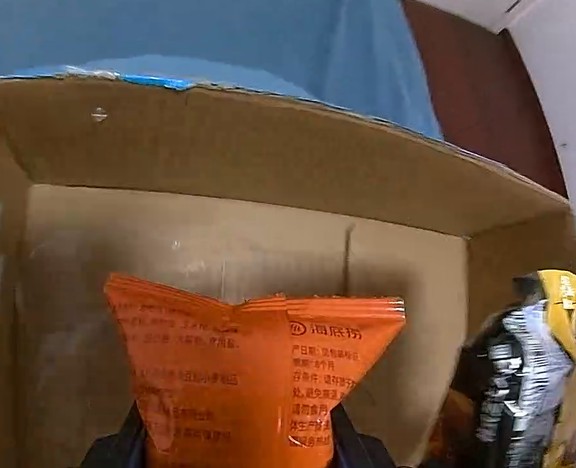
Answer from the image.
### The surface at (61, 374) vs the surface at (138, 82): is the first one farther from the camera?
Yep

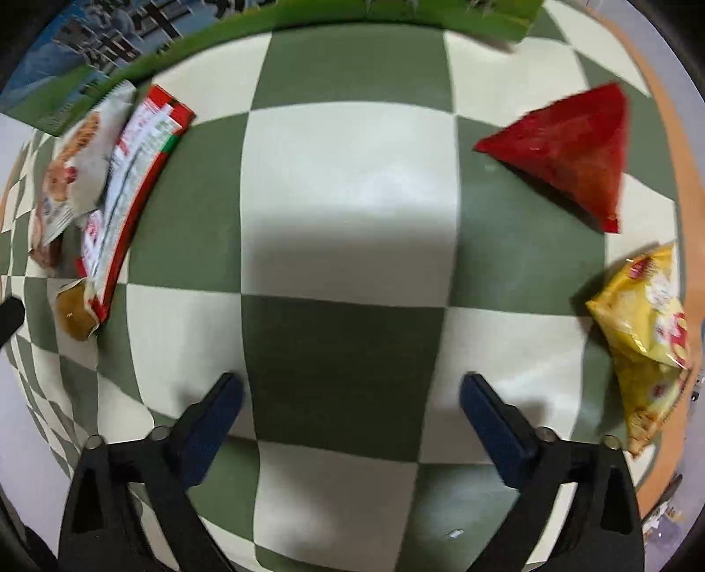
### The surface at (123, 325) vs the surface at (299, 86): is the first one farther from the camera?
Yep

